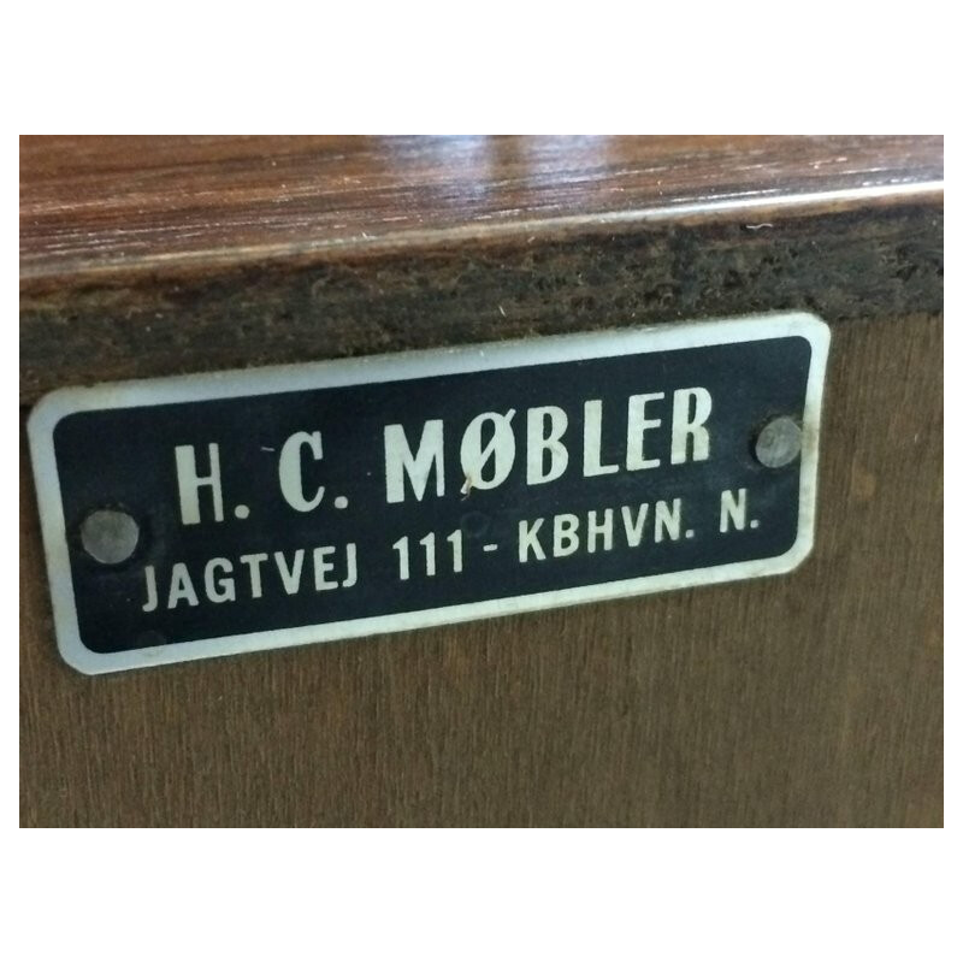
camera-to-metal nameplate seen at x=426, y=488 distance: 12.6 cm
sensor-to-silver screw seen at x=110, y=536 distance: 12.1 cm
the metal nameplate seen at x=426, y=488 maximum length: 4.9 cm
